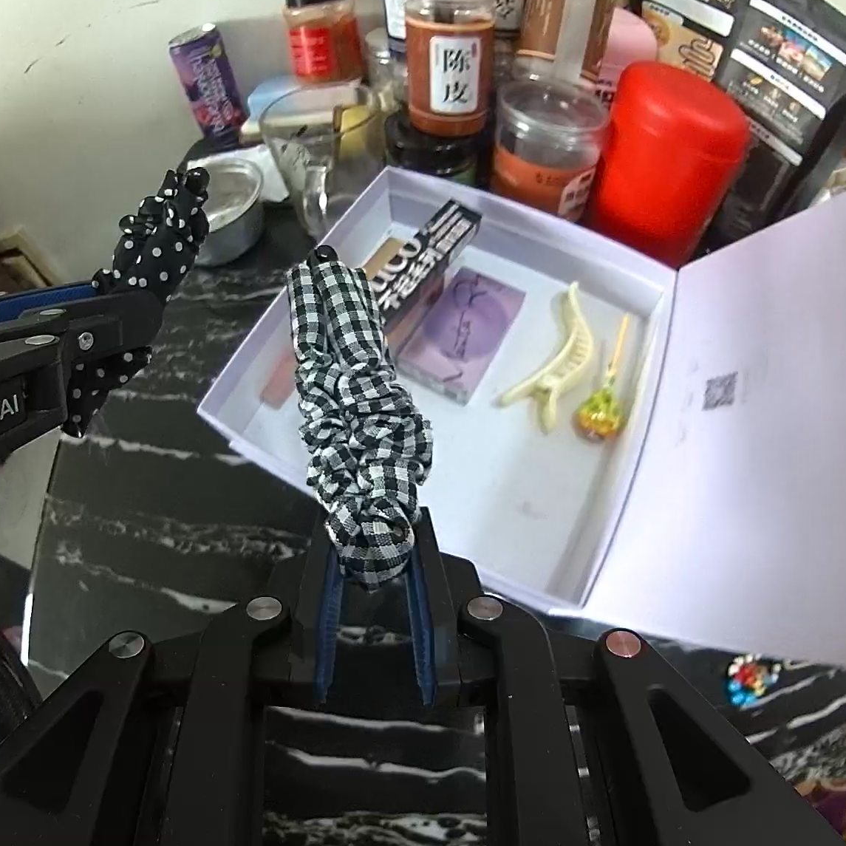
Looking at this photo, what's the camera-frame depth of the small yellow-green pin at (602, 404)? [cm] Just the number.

24

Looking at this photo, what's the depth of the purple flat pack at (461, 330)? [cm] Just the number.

28

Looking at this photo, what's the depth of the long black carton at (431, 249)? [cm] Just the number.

26

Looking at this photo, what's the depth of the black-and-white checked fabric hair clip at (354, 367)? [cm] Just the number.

12

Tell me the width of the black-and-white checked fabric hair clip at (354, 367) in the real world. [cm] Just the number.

3

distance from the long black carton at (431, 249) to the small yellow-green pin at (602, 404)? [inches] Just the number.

5

